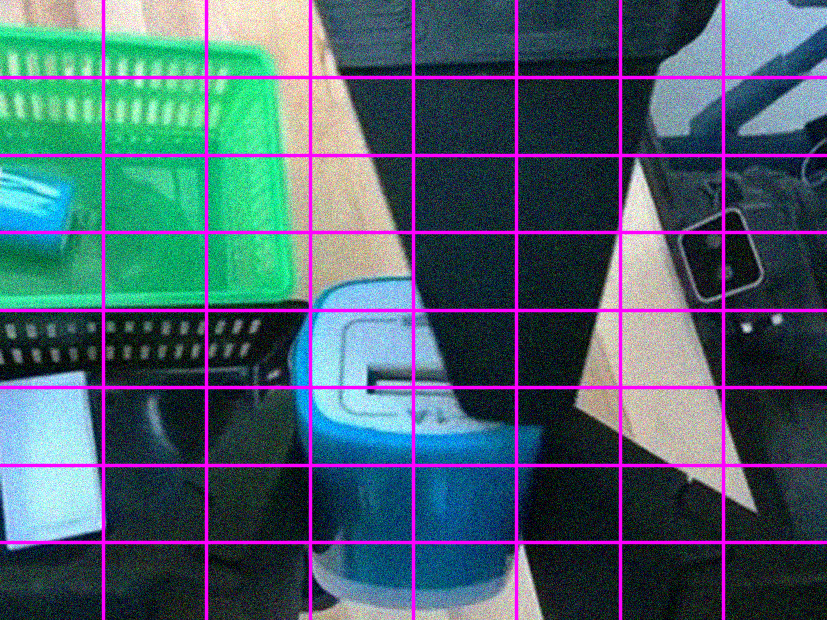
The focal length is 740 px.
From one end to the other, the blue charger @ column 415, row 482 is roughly 41 mm.
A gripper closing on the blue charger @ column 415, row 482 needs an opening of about 26 mm.
